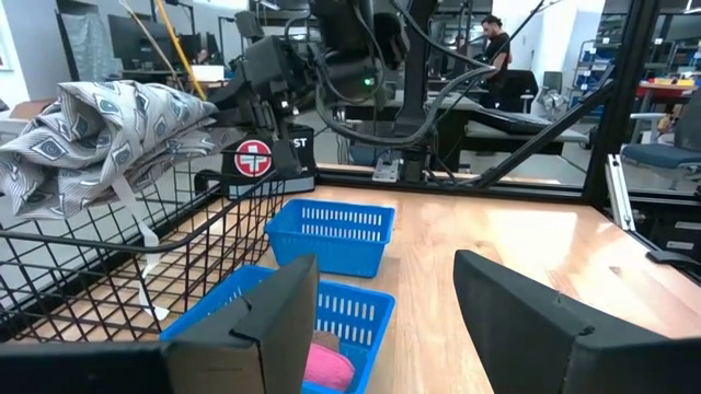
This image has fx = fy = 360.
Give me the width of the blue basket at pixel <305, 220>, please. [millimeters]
143 mm

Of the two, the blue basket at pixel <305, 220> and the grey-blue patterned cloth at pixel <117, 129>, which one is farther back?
the blue basket

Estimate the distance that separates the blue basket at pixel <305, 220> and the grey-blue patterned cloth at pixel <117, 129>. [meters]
0.276 m

